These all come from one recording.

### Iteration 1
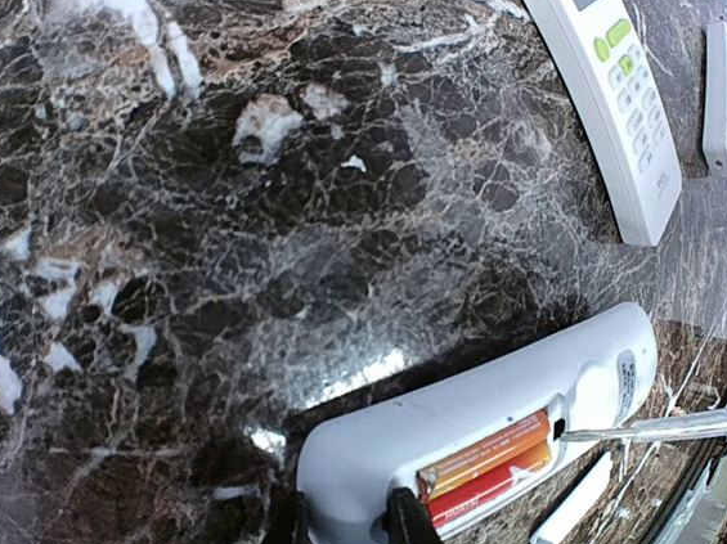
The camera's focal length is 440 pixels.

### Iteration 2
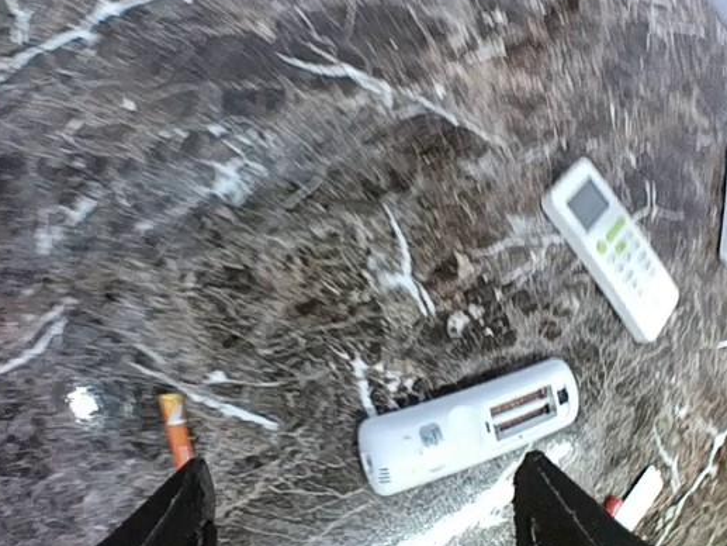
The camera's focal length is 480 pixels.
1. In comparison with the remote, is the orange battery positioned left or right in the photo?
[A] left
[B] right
[A] left
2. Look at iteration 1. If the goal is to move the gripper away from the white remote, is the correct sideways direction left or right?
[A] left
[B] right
[A] left
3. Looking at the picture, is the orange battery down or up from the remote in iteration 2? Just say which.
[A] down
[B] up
[A] down
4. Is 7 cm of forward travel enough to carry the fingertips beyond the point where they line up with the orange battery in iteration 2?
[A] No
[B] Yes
[A] No
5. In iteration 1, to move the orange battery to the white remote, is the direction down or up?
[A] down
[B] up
[B] up
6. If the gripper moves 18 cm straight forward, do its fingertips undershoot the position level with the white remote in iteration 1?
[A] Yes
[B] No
[B] No
